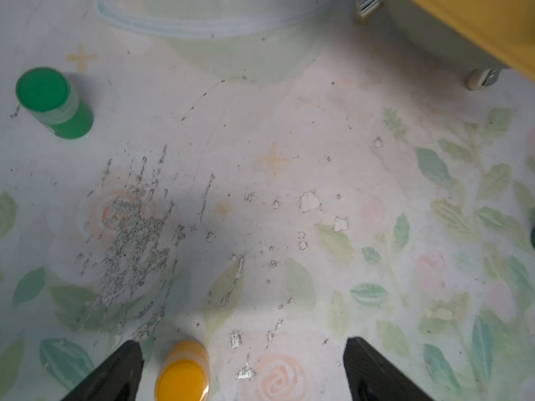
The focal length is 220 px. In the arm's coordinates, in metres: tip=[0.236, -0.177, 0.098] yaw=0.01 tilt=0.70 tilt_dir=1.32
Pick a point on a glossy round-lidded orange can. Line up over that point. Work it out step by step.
Glossy round-lidded orange can: pixel (183, 371)
Where the gripper would land: (221, 306)
Offset right in the image ≈ -0.026 m
Offset up in the image ≈ -0.029 m
Image right, in the arm's axes = (cos(yaw), sin(yaw)) = (cos(0.01), sin(0.01)) = (1.000, 0.010)
Image up, in the arm's axes = (-sin(yaw), cos(yaw)) = (-0.010, 1.000)
Move = offset right × image right + offset up × image up = -0.026 × (1.000, 0.010) + (-0.029) × (-0.010, 1.000) = (-0.026, -0.029) m
Target = tip + move = (0.236, -0.177) + (-0.026, -0.029) = (0.210, -0.206) m
Distance to move = √((-0.026)² + (-0.029)²) = 0.039 m
Lined up before moving (within 0.02 m)? 0.039 ≥ 0.02, so no
